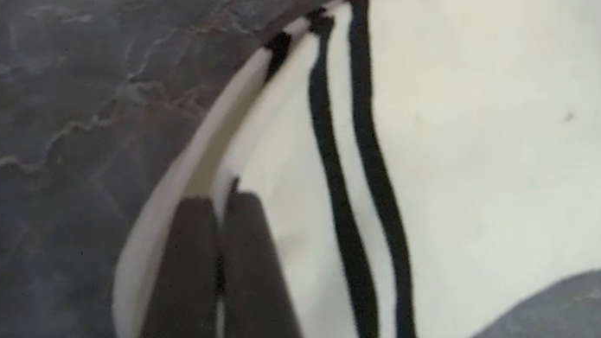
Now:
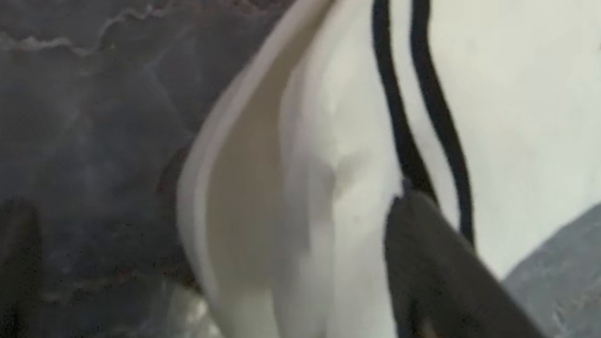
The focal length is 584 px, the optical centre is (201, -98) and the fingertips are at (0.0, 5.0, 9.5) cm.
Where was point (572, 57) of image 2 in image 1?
[529, 129]
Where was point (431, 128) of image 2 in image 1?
[372, 206]
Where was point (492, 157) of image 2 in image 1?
[436, 234]
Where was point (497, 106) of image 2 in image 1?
[444, 182]
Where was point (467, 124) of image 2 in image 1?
[410, 201]
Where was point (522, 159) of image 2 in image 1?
[471, 235]
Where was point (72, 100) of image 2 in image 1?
[20, 216]
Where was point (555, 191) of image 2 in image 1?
[511, 265]
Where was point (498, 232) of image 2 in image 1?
[441, 310]
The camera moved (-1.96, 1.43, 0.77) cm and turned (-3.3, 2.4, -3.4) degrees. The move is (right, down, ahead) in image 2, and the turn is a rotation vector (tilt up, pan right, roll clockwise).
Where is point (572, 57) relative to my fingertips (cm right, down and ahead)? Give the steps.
Same point in image 1: (529, 129)
Lens distortion: small
Without the rotation = (529, 129) rotated by (3.3, -2.4, 3.4) degrees = (479, 104)
Shift in x = 479 - 572 = -93 px
Pixels from centre = 479 - 201 = 278 px
Depth = (focal length · move right - pixels from centre · move ahead) / shift = (584 · (-1.96) - 278 · 0.77) / (-93) = (-1144.64 - 214.06) / (-93) = -1358.7 / (-93) = 14.6 cm
Right of the camera ≈ 9.3 cm
Down from the camera ≈ 3.6 cm
Offset = (right, down, depth) - fingertips = (9.3, 3.6, 14.6) - (0.0, 5.0, 9.5) = (9.3, -1.4, 5.1) cm
If I closed now, would that point be between the fingertips? no
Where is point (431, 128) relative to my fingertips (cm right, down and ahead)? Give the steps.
Same point in image 1: (372, 206)
Lens distortion: small
Without the rotation = (372, 206) rotated by (3.3, -2.4, 3.4) degrees = (325, 170)
Shift in x = 325 - 431 = -106 px
Pixels from centre = 325 - 201 = 124 px
Depth = (focal length · move right - pixels from centre · move ahead) / shift = (584 · (-1.96) - 124 · 0.77) / (-106) = (-1144.64 - 95.48) / (-106) = -1240.12 / (-106) = 11.7 cm
Right of the camera ≈ 4.6 cm
Down from the camera ≈ 4.2 cm
Offset = (right, down, depth) - fingertips = (4.6, 4.2, 11.7) - (0.0, 5.0, 9.5) = (4.6, -0.8, 2.2) cm
If I closed now, would that point be between the fingertips? no
